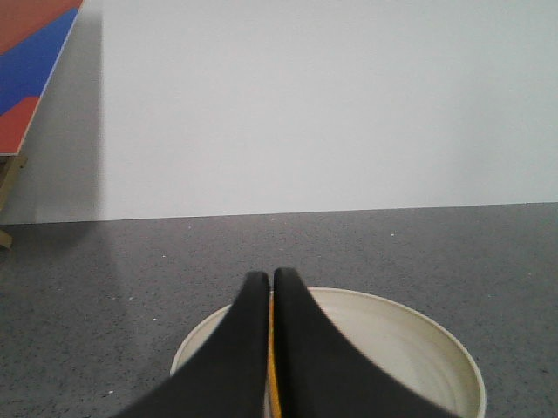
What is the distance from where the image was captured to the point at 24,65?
1.564ft

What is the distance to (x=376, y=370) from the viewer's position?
67 mm

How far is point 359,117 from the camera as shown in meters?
0.67

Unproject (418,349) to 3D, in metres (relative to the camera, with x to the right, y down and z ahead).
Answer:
(0.110, 0.116, 0.316)

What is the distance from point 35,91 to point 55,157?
0.23 meters

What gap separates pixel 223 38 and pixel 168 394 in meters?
0.62

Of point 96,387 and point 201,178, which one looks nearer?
point 96,387

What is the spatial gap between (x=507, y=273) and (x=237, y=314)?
460mm

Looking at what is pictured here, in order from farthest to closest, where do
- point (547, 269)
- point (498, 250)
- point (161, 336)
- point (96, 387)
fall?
1. point (498, 250)
2. point (547, 269)
3. point (161, 336)
4. point (96, 387)

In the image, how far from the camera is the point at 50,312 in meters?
0.41

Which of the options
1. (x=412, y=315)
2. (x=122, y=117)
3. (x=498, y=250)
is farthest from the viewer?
(x=122, y=117)

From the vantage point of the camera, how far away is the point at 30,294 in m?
0.45

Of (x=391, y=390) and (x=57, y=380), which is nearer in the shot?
(x=391, y=390)

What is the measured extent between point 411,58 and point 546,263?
0.34 m

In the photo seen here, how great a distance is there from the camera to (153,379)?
315 mm

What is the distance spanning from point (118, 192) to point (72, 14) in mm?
264

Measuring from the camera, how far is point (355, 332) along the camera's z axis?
0.35 metres

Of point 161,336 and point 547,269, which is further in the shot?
point 547,269

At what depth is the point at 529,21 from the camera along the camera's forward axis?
0.64m

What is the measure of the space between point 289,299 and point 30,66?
49.0 centimetres

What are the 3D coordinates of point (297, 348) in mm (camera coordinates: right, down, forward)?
(5, 27, 74)

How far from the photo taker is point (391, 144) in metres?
0.68

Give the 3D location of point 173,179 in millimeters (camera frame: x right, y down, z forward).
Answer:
(-148, -15, 682)
